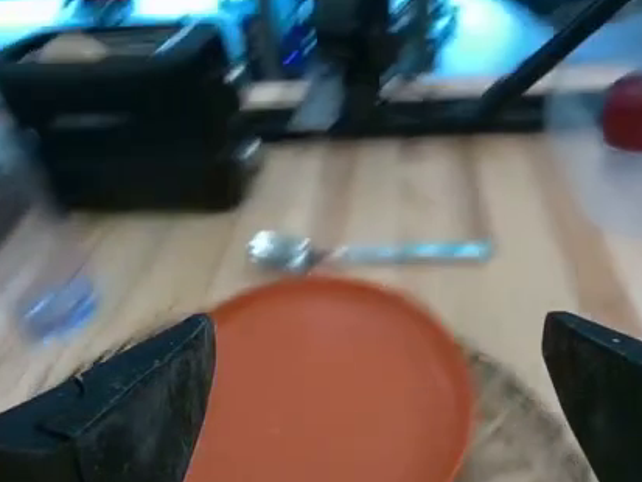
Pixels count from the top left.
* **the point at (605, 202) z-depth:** 405 mm
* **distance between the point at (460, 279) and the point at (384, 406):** 137 mm
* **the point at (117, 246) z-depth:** 485 mm
